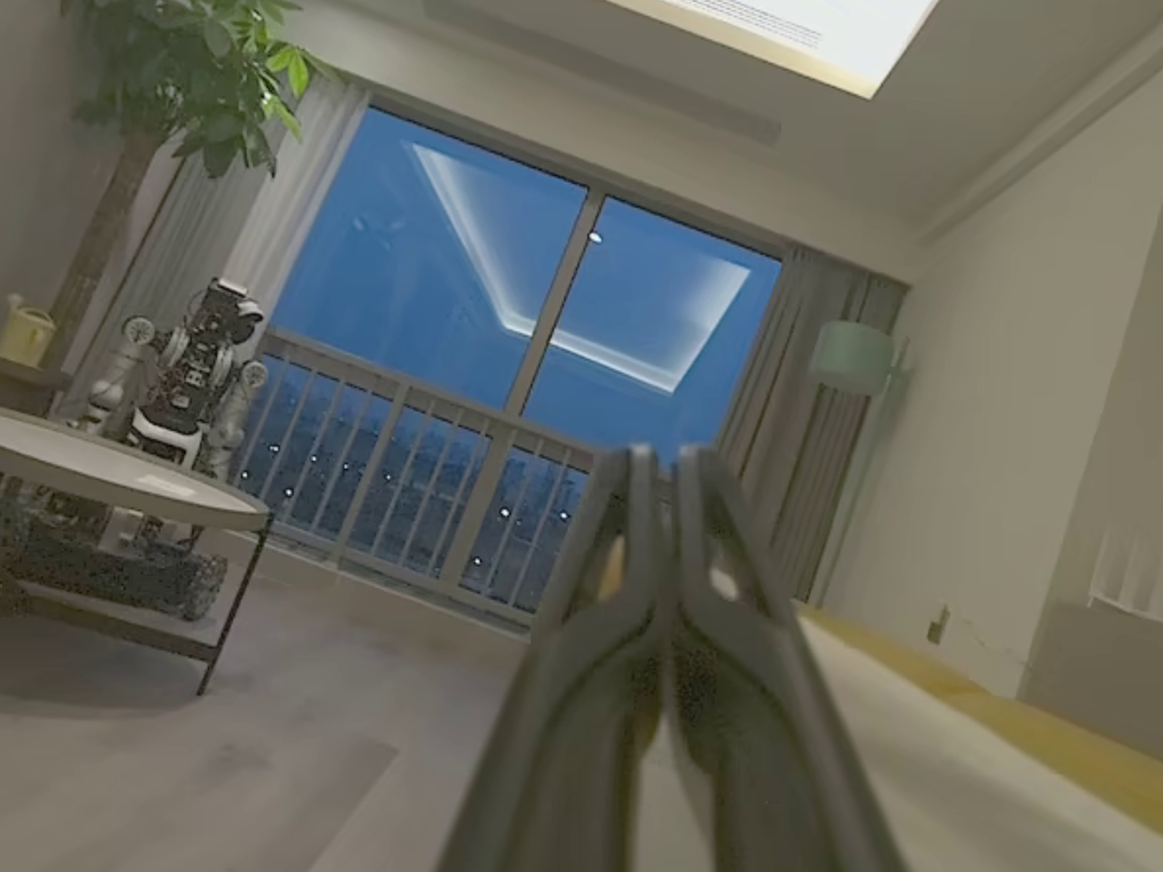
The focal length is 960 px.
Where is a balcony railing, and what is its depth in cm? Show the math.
Position in the image: (408, 481)
Endpoints: (365, 569), (431, 387)
Apparent size = sqrt((431 - 365)^2 + (569 - 387)^2) = 194 px
Real size ≈ 70.2 cm
Distance = focal length * real size / apparent size = 960 * 70.2 / 194 = 347.4 cm
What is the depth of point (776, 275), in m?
3.833
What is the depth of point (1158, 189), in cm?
213.6
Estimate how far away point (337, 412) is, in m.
3.619
